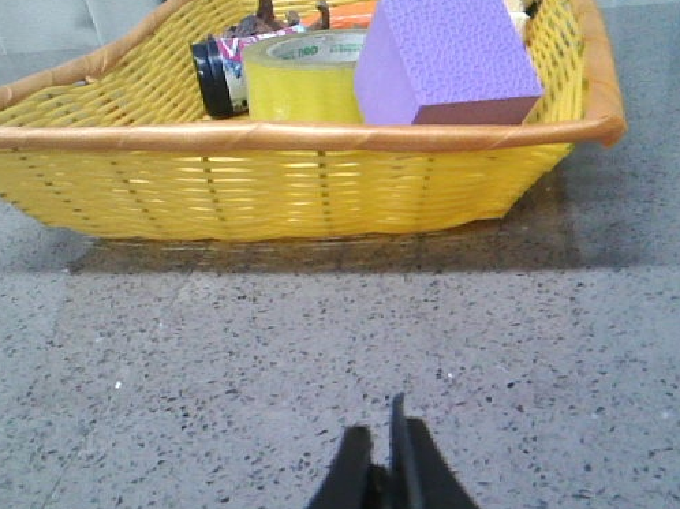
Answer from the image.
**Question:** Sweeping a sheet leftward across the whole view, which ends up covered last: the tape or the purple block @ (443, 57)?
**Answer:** the tape

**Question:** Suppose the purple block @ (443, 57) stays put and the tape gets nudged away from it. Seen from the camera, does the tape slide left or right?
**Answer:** left

